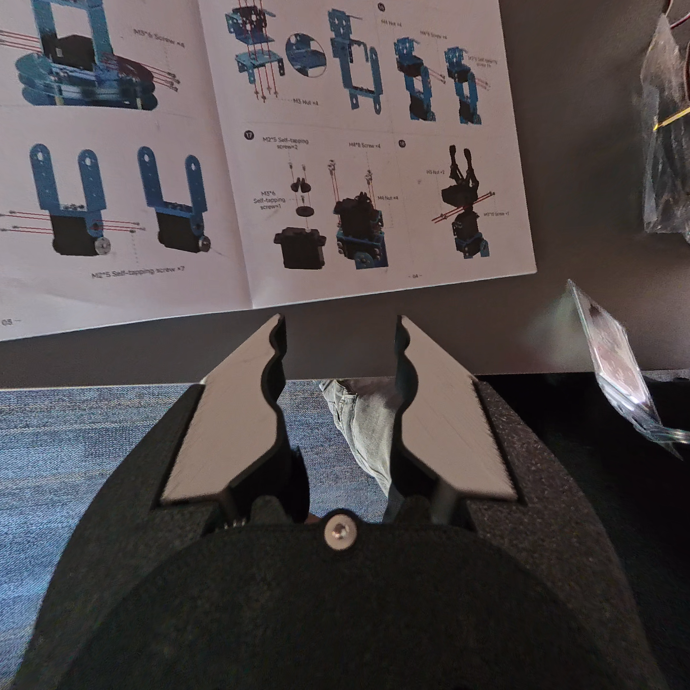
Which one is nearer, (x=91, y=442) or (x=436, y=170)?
(x=436, y=170)

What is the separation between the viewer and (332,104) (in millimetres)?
175

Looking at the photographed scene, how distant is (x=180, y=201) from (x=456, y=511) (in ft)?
0.579

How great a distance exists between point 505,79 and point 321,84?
0.147m

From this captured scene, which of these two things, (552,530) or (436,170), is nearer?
(552,530)

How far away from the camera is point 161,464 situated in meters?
0.067

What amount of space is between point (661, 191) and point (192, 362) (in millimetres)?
409

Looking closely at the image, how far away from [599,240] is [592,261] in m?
0.019

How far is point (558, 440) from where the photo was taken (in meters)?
0.315

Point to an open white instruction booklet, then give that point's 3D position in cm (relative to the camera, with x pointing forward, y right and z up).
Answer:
(261, 156), at (16.2, -4.7, 10.5)

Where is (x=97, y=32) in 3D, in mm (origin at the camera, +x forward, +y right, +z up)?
(137, -117, 148)

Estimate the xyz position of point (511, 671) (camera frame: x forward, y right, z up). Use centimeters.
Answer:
(3.8, 2.2, -4.3)

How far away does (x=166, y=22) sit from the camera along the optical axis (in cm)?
14.7

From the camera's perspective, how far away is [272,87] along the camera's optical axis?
163 millimetres

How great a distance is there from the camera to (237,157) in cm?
15.8

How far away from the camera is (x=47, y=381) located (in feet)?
0.450

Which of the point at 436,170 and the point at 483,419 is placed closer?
the point at 483,419

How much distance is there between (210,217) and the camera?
6.05 inches
